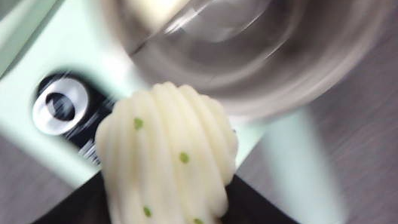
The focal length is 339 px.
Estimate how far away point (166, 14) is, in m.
0.193
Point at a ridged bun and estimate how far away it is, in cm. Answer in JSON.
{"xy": [169, 169], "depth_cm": 9.3}
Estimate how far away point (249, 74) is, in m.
0.194
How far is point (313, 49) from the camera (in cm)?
18.7
